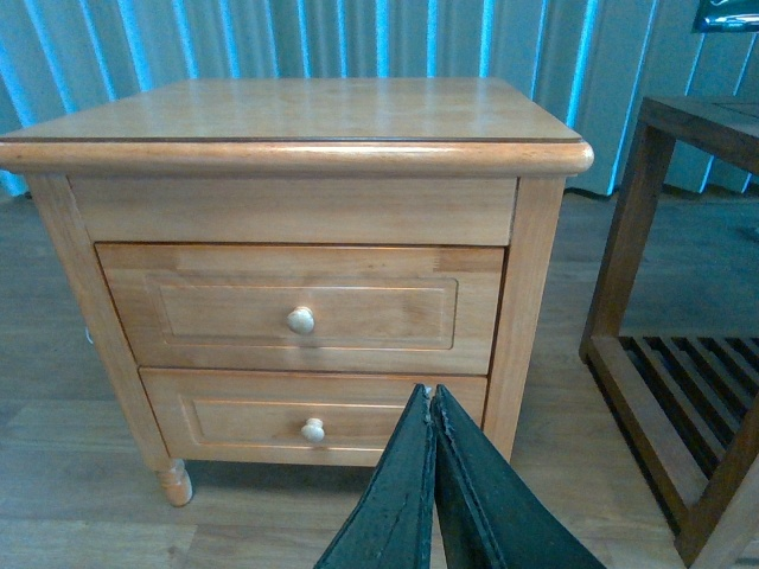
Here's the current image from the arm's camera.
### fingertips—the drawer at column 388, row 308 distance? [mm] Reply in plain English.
348 mm in a straight line.

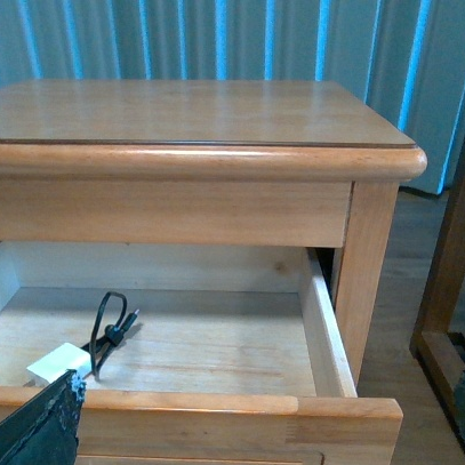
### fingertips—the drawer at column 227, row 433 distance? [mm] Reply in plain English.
164 mm in a straight line.

